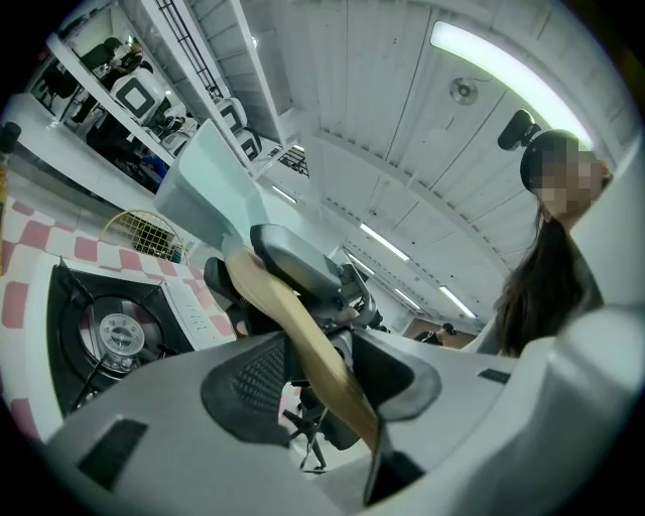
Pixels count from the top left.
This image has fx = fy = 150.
Query: Is the spot at (428,279) set back farther from the camera than the handle seen at (302,333)?
Result: Yes.
Query: distance camera the spot at (257,170)
Result: Approx. 128 cm.
Query: How far off is the spot at (423,223) from whoever took this picture?
Result: Approx. 230 cm.
Query: Please estimate how far the handle seen at (302,333) lies from the spot at (428,279).
Result: Approx. 441 cm.
Query: In terms of distance to the camera, which is greater: the spot at (336,208) or the spot at (409,221)?
Result: The spot at (336,208).
Query: If I'm looking through this camera, how far away is the spot at (351,156)?
Result: Approx. 197 cm.
